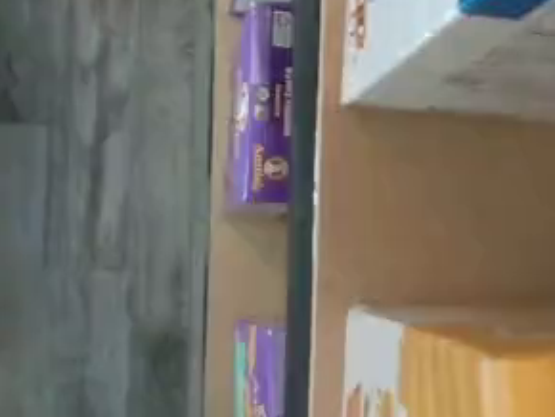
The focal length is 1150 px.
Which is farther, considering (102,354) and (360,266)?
(102,354)

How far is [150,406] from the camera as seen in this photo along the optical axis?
103.8 cm

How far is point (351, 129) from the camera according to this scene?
1.101 ft

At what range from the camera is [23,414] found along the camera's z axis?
102.7 cm

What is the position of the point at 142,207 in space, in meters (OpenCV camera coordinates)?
(-0.118, -0.001, 1.048)

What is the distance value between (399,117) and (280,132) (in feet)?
1.491

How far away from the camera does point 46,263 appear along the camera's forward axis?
1036 mm

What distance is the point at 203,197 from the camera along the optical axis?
1054mm

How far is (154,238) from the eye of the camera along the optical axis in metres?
1.047

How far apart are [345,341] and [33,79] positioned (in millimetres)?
764

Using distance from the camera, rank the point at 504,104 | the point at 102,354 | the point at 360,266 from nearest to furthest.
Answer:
the point at 504,104, the point at 360,266, the point at 102,354

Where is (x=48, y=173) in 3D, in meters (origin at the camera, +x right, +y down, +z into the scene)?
(-0.197, -0.031, 1.041)

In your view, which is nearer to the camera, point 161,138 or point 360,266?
point 360,266

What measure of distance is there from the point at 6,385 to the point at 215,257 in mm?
210

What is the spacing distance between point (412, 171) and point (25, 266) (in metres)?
0.744

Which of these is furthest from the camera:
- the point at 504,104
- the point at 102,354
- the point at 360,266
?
the point at 102,354

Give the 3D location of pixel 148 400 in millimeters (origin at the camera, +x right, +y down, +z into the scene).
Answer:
(-111, 167, 1038)

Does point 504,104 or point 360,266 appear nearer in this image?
point 504,104

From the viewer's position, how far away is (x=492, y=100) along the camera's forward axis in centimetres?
30.5

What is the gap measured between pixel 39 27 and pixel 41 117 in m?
0.080

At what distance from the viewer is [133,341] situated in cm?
104.0

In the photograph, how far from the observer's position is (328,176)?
334 mm

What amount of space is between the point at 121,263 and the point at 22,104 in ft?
0.533
